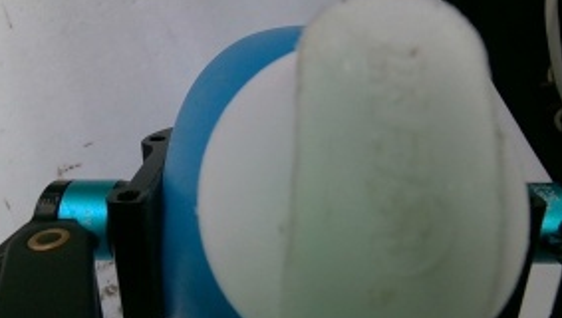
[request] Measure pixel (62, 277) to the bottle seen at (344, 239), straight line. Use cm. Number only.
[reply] 4.3
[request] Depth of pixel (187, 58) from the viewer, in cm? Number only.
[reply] 24.5
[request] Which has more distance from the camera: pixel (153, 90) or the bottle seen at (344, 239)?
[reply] pixel (153, 90)
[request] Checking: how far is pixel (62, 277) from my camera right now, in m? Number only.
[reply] 0.065
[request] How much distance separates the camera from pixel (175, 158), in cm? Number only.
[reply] 8.6
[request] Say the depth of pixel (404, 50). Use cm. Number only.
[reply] 6.1
